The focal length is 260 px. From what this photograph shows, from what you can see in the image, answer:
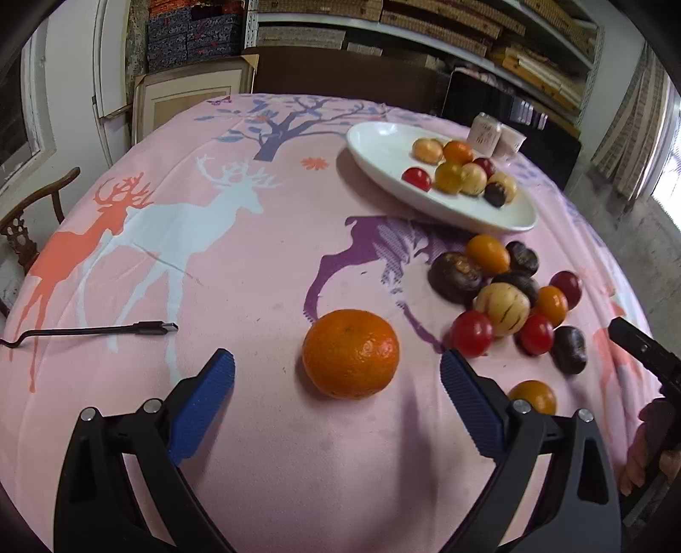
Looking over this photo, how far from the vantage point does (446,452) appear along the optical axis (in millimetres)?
110

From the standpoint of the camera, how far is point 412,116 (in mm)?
526

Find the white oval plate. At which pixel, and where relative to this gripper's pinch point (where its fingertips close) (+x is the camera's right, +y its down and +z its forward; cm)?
[382, 141], offset (6.6, -23.1, 19.8)

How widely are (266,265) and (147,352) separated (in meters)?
0.097

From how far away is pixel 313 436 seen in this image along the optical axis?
110 mm

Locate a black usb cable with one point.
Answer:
[107, 329]

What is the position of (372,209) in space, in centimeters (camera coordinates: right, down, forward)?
(3.4, -6.7, 23.8)

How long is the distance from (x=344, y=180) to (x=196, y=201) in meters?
0.152

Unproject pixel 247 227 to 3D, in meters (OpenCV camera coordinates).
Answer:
(-0.070, -0.042, 0.195)

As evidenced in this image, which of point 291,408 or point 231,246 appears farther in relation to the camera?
point 231,246

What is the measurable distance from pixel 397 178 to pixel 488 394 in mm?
182

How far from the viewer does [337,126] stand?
379mm

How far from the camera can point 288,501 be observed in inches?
3.41

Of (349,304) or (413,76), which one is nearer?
(349,304)

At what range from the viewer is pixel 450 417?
12.4cm

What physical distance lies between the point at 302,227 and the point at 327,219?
0.025 m

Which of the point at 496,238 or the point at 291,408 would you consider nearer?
the point at 291,408

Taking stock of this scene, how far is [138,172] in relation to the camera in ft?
0.724

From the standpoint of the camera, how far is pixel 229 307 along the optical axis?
5.82 inches

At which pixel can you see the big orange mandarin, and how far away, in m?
(351, 354), 0.106 m

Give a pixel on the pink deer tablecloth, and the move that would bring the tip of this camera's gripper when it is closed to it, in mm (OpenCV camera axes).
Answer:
[238, 254], offset (-69, -53, 45)
